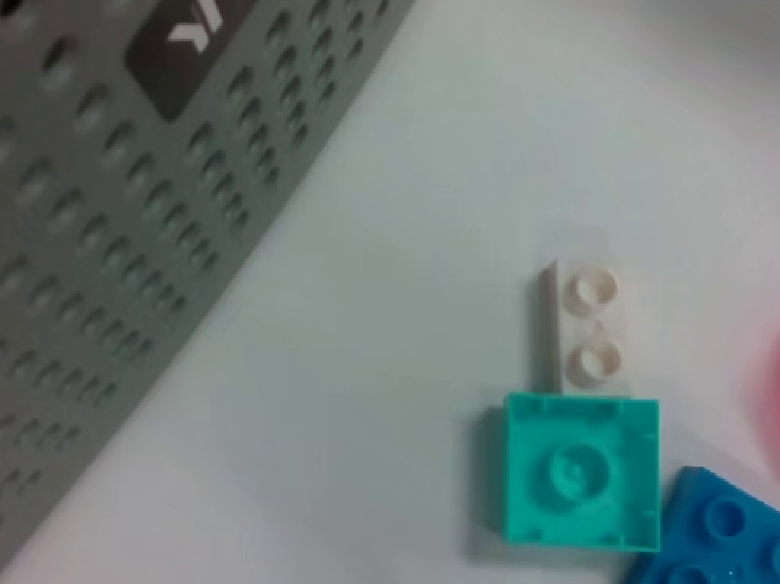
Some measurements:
the white block at (586, 340) distance from the teal block at (570, 471) ... 1 inch.
